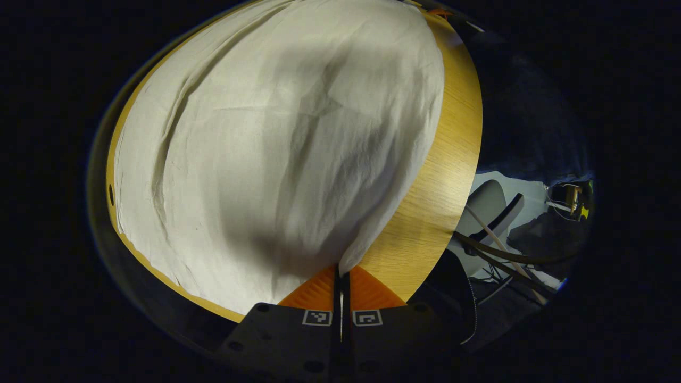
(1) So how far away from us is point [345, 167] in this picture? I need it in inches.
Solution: 4.7 in
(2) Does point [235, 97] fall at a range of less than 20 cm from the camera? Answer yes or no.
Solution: yes
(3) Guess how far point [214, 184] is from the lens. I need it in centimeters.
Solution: 11.4 cm
